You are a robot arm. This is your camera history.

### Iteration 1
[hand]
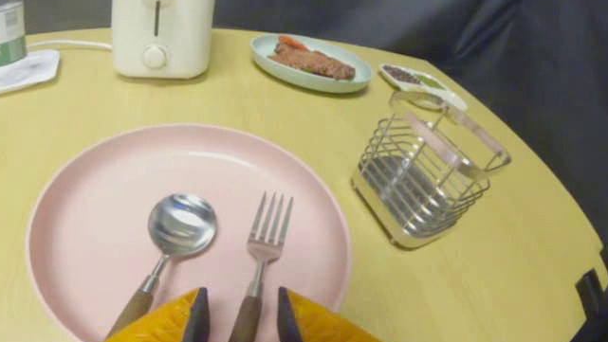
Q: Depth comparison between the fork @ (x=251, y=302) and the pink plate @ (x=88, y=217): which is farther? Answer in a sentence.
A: The pink plate is the farther one.
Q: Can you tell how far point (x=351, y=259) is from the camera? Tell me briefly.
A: Depth: 17.5 cm.
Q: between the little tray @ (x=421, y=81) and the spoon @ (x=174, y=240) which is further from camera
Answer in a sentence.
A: The little tray is the more distant one.

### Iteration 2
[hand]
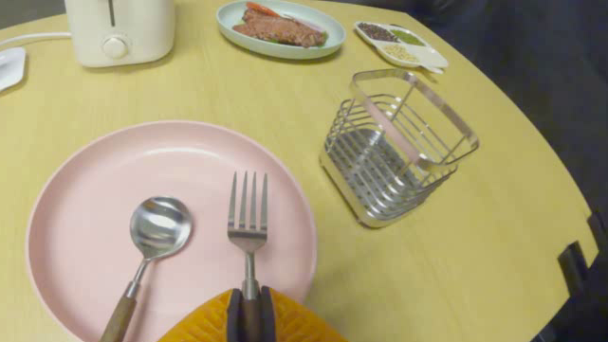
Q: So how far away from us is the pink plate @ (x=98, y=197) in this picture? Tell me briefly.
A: Estimated at 19.9 cm.
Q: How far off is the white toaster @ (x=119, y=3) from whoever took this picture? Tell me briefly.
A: Maybe 23.2 cm.
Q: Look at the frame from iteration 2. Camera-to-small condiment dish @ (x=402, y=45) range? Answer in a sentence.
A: The small condiment dish @ (x=402, y=45) sits about 49.4 cm away.
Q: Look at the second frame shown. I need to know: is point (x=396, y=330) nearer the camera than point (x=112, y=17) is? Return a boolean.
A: true
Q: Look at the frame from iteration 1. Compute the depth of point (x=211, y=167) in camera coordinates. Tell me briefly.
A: Around 23.8 cm.
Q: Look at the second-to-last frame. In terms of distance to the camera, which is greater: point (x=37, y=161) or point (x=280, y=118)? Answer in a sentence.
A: Point (x=280, y=118) is more distant.
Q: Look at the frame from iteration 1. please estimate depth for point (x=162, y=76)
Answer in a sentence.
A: The camera is 33.1 cm from point (x=162, y=76).
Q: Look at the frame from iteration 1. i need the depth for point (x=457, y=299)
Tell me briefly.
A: About 20.7 cm from the camera.
